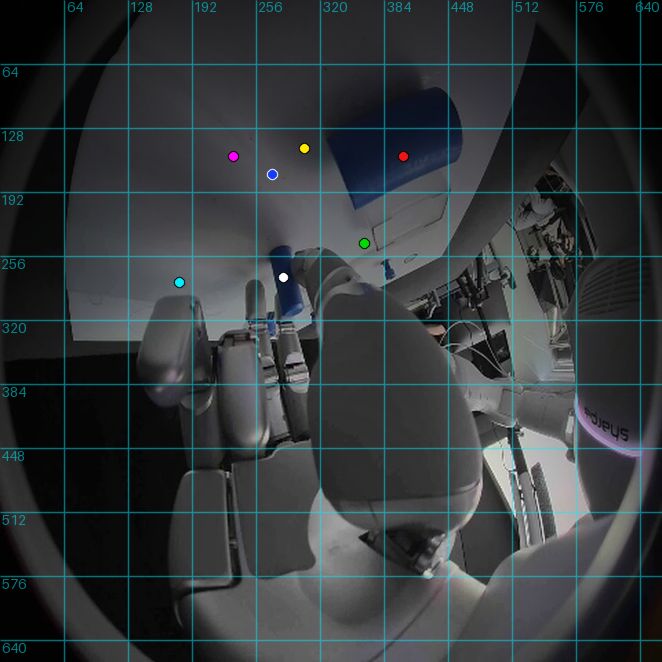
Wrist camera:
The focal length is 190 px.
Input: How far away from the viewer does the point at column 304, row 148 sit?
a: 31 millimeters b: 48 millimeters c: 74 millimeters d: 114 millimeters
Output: c: 74 millimeters
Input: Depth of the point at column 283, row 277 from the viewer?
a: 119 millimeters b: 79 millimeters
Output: a: 119 millimeters
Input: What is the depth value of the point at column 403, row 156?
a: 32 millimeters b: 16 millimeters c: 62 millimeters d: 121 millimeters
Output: c: 62 millimeters
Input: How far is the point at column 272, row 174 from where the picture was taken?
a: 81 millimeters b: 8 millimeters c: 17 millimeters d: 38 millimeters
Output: a: 81 millimeters
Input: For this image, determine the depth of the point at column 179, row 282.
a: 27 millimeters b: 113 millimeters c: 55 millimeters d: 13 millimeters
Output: b: 113 millimeters
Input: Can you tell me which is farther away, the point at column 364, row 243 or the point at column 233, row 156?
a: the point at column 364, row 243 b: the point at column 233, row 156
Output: a: the point at column 364, row 243
